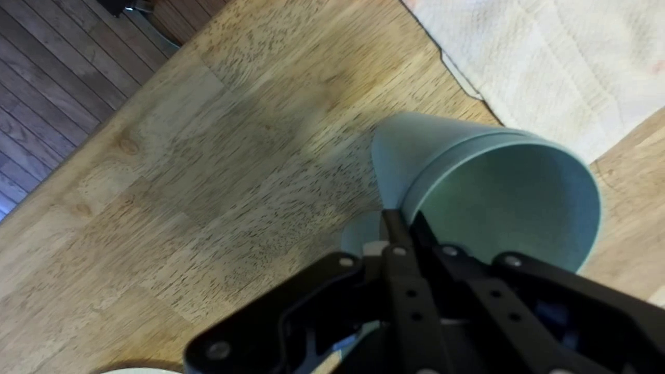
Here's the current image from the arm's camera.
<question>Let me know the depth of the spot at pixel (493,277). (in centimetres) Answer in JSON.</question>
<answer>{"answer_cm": 11.4}</answer>
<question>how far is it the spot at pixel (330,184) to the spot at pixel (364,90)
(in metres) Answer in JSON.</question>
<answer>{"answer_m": 0.082}</answer>
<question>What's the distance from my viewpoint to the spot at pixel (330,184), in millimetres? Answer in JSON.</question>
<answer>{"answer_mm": 321}</answer>
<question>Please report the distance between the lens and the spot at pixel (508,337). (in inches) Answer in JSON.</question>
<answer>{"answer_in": 3.2}</answer>
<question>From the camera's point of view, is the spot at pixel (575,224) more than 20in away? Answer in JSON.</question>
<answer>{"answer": false}</answer>
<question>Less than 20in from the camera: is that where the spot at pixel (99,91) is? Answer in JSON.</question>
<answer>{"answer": false}</answer>
